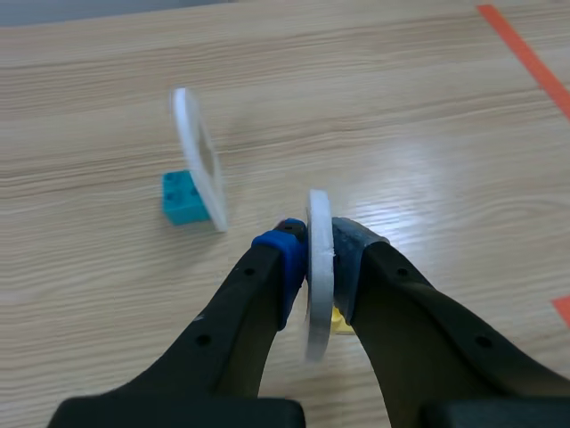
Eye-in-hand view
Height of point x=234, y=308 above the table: 14.8 cm
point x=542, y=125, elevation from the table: 0.0 cm
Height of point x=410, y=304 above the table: 14.4 cm
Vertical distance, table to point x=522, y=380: 16.1 cm
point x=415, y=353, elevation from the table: 13.9 cm
